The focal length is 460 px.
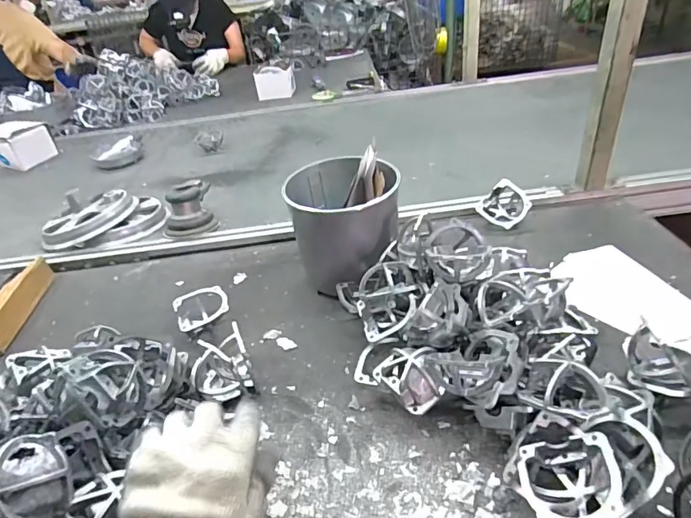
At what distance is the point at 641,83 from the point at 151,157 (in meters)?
1.557

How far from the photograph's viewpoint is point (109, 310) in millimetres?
788

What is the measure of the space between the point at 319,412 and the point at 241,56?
7.518ft

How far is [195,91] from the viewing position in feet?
6.293

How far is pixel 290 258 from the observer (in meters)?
0.883

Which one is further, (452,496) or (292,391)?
(292,391)

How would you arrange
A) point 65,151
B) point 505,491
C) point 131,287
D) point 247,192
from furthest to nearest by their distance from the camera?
1. point 65,151
2. point 247,192
3. point 131,287
4. point 505,491

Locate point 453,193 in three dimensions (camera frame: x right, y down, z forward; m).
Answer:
(0.239, -0.146, 1.023)

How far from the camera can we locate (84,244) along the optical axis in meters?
0.978

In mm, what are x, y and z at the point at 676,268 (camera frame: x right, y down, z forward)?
(521, 16, 731)

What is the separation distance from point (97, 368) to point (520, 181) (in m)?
0.881

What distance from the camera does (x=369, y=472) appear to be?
0.511 m

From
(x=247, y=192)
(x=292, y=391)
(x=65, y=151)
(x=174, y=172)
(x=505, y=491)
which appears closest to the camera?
(x=505, y=491)

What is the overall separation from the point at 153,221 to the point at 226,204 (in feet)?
0.543

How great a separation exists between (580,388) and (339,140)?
104.3 cm

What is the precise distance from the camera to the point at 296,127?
147.1 centimetres

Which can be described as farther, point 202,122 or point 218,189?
point 202,122

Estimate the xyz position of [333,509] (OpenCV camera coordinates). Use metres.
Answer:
(-0.012, 0.261, 0.484)

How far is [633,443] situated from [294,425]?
0.369 m

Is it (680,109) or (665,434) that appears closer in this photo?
(665,434)

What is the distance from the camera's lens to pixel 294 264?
86.5cm

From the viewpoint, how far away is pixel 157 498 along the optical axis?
0.365 meters

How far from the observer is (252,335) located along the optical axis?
715 mm
